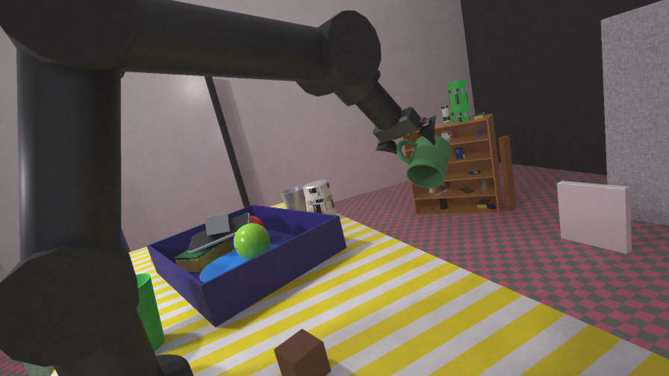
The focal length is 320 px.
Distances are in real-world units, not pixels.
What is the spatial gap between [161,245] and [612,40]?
2256mm

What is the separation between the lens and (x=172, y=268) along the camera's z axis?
24.50 inches

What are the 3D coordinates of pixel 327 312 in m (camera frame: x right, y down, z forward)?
(-0.011, 0.187, 0.482)

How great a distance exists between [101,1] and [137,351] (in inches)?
13.39

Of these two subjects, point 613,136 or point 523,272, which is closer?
point 523,272

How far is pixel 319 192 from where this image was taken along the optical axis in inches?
34.20

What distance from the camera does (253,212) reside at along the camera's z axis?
978 millimetres

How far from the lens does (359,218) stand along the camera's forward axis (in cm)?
291.8

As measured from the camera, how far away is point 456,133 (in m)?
2.588

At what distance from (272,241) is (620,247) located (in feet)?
5.587

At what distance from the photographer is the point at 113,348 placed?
0.313 metres

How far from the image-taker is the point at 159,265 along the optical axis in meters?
0.739

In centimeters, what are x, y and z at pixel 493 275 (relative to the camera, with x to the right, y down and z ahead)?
(79.8, 44.1, 160.6)

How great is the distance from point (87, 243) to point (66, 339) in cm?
8.2

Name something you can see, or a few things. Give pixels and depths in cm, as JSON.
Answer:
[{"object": "cup", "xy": [294, 198], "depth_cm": 96.4}, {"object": "phone", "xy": [213, 239], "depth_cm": 76.0}, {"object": "cube", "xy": [302, 356], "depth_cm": 34.3}, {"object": "mug", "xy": [426, 157], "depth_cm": 59.7}]

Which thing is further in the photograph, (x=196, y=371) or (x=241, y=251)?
(x=241, y=251)

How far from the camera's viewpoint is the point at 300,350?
353mm

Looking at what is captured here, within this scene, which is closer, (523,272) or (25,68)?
(25,68)
